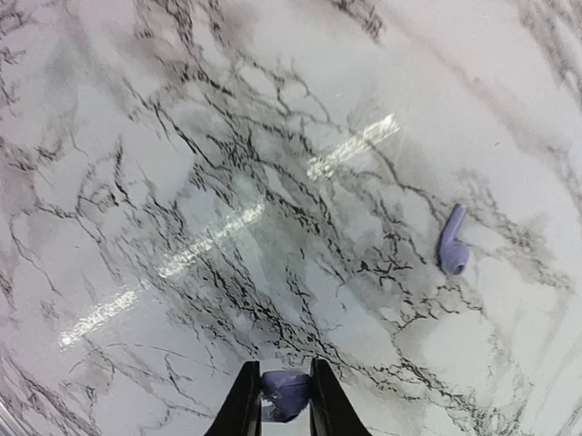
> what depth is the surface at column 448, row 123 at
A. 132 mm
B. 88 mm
A
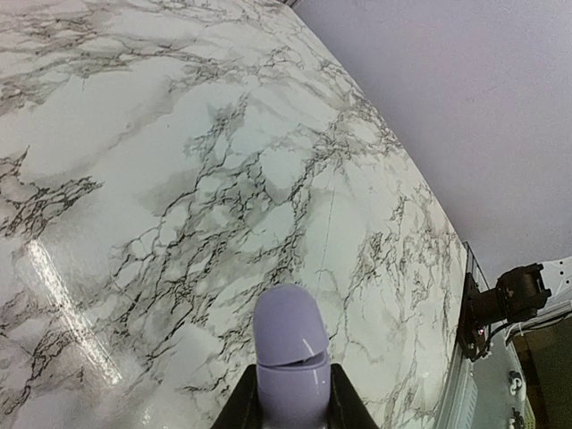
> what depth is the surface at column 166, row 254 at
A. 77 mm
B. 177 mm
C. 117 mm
B
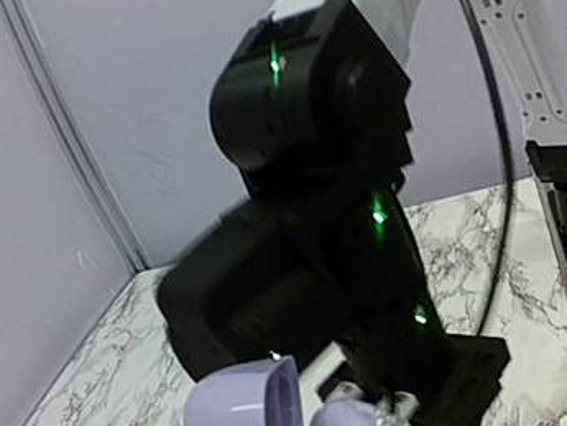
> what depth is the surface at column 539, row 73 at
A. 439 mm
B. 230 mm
A
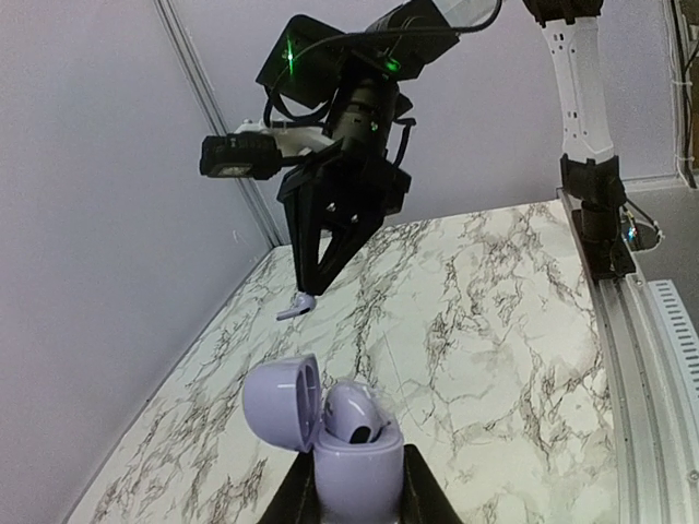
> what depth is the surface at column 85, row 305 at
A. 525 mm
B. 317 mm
A
